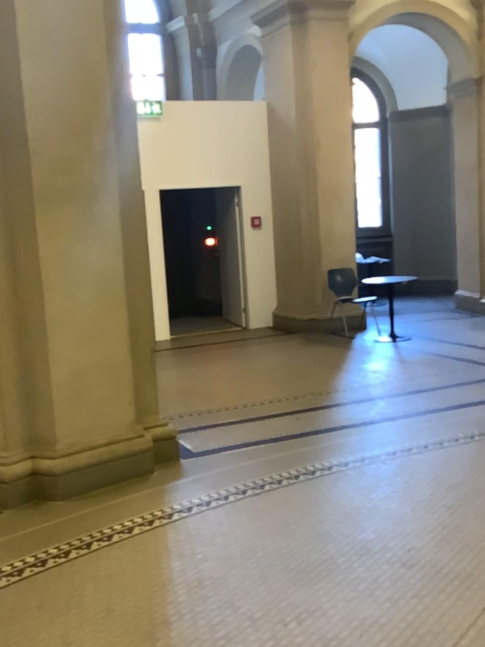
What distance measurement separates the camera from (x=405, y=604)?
3.16m

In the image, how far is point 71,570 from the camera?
367 cm

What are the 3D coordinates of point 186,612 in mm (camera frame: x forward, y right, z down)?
(3215, -222, 1142)

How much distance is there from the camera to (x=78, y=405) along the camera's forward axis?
15.8 feet

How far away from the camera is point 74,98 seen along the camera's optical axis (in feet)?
15.2

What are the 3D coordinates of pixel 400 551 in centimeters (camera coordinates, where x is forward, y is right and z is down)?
(365, 71, 102)

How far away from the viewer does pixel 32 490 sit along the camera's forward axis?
15.3 ft

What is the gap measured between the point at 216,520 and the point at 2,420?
1429mm

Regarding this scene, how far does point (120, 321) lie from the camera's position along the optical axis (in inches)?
195

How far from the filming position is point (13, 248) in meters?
4.63

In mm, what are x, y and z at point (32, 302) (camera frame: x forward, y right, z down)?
(4665, -1215, -125)

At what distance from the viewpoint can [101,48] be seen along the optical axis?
465 cm

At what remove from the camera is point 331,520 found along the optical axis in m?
4.07
